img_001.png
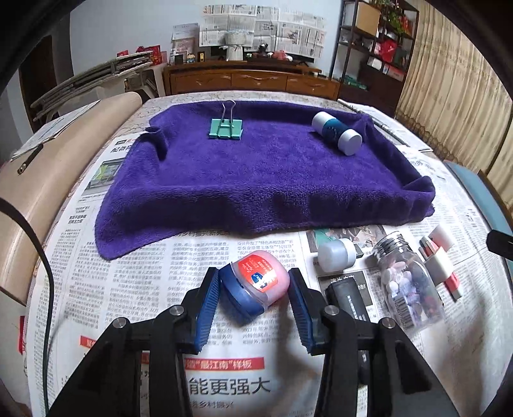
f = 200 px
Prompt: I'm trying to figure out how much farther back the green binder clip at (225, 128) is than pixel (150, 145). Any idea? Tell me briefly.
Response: I'd say 6.4 centimeters.

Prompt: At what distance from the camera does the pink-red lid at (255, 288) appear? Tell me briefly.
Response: It's 10.4 centimeters away.

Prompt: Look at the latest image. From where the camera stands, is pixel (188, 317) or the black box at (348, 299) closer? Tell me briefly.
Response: Pixel (188, 317) is closest.

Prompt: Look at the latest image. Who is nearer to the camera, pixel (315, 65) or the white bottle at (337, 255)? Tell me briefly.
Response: Pretty sure it's the white bottle at (337, 255).

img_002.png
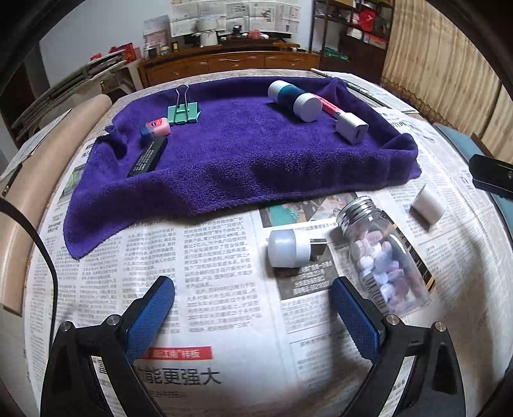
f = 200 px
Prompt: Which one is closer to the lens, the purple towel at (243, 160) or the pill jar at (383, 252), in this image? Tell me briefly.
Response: The pill jar is closer.

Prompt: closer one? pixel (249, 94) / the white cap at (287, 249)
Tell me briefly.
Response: Looks like the white cap at (287, 249).

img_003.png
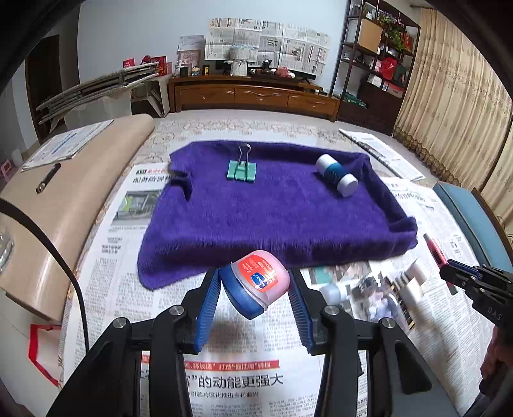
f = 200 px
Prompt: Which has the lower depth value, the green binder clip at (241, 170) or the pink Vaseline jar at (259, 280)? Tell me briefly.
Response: The pink Vaseline jar is the nearer one.

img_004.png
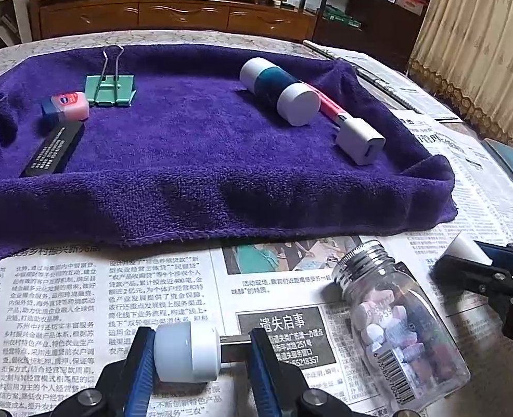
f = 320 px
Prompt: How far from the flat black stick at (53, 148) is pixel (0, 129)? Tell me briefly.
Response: Estimated: 5.3 centimeters.

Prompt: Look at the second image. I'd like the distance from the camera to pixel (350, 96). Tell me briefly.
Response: 22.2 centimeters.

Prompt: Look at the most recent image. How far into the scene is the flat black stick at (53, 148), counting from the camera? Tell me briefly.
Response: Somewhere near 16.7 centimeters.

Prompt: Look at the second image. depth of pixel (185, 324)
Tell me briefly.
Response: I'd say 10.2 centimeters.

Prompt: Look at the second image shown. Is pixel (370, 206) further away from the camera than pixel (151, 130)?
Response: Nope.

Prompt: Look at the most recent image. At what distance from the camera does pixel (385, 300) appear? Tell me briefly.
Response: 13.3 centimeters from the camera.

